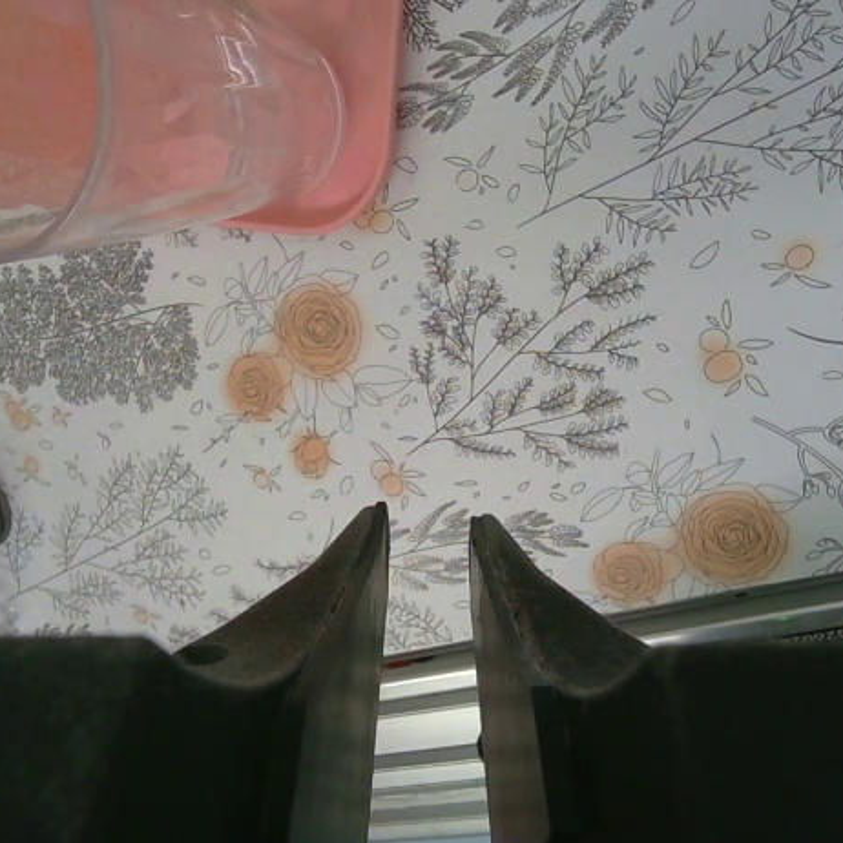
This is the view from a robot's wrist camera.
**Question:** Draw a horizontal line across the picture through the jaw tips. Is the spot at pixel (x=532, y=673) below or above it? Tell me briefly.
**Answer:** The spot at pixel (x=532, y=673) appears below the jaw tips in the picture.

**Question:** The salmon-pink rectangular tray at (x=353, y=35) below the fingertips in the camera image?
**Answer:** No.

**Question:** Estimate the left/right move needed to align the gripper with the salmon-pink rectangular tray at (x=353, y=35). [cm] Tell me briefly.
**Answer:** That's 2.9 centimeters left.

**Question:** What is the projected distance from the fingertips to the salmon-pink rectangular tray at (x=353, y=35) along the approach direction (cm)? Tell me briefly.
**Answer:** 18.9 centimeters forward.

